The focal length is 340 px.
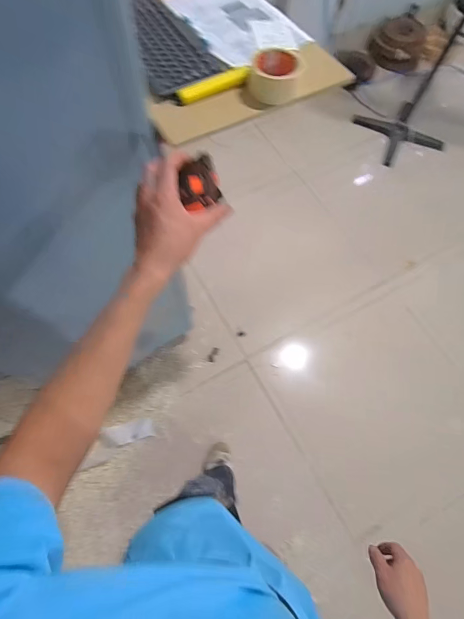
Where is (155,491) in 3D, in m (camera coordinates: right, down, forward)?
(-0.296, 0.701, 1.330)

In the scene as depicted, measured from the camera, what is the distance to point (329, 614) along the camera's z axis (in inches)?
46.04

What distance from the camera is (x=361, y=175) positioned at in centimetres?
206.6

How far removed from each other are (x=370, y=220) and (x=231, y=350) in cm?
125.5

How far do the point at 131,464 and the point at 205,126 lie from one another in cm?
125.0

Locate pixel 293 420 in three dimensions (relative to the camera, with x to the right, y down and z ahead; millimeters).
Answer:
(265, 475, 1470)

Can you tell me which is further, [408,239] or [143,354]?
[408,239]

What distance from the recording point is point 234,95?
2.054ft

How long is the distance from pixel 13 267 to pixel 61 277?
0.285ft

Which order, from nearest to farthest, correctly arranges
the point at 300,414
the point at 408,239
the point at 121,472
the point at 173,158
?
the point at 173,158 < the point at 121,472 < the point at 300,414 < the point at 408,239

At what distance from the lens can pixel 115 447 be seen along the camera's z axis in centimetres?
137.4

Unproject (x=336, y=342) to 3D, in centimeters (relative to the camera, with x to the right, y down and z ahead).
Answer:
(50.6, 16.1, 165.6)

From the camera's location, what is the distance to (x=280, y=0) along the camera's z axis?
178.6cm

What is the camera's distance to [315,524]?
129.9 cm

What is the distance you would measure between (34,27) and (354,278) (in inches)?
57.78

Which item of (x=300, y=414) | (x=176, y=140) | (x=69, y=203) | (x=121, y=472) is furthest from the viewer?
(x=300, y=414)

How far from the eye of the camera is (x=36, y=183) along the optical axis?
59.9 centimetres

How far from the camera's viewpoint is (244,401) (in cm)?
149.1

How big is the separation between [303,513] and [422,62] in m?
2.665

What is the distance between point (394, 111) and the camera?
7.094ft

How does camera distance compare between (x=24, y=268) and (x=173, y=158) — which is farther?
(x=24, y=268)

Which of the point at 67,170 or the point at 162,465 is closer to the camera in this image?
the point at 67,170

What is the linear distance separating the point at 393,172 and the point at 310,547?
190.8 centimetres
